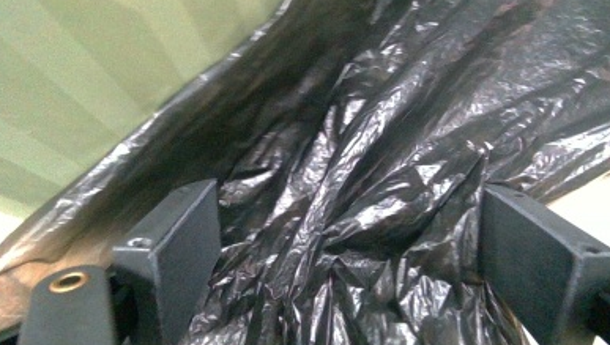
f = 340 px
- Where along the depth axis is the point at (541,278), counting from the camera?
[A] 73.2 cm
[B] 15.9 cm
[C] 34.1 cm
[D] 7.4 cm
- [D]
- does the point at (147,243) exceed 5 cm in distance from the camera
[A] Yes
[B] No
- [A]
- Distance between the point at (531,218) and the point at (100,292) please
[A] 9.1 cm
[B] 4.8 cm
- [A]
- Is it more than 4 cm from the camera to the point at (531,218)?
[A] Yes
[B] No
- [A]
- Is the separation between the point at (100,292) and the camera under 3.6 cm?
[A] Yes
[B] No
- [B]
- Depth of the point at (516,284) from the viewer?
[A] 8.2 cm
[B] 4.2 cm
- [A]
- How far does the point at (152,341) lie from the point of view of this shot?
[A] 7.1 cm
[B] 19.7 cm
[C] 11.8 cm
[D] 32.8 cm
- [A]
